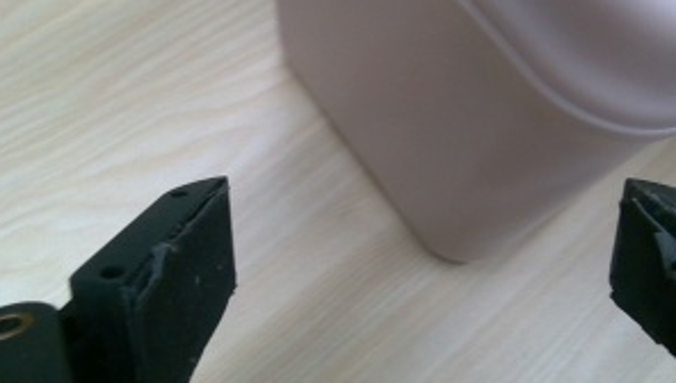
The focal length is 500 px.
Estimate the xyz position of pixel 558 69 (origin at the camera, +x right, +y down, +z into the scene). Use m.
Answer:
(0.042, -0.024, 0.091)

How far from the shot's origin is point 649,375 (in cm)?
19.4

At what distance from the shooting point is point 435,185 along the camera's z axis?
16.5cm

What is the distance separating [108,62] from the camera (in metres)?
0.240

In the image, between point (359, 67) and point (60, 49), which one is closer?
point (359, 67)

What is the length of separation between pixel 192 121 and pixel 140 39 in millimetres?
54

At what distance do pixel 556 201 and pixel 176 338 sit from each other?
109 mm

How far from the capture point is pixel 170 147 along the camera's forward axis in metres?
0.224

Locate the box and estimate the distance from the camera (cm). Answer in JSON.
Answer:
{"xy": [489, 78], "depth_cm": 10.6}

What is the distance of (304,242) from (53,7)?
0.172 m

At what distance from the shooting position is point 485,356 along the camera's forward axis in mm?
195

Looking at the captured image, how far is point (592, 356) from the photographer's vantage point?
0.196 metres

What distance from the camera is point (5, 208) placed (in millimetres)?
210

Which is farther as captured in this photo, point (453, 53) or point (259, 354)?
point (259, 354)

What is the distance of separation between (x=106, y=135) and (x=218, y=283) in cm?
15.6

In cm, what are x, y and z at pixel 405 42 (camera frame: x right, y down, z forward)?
(1.8, -4.0, 13.1)

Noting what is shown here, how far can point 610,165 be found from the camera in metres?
0.114

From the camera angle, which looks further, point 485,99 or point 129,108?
point 129,108
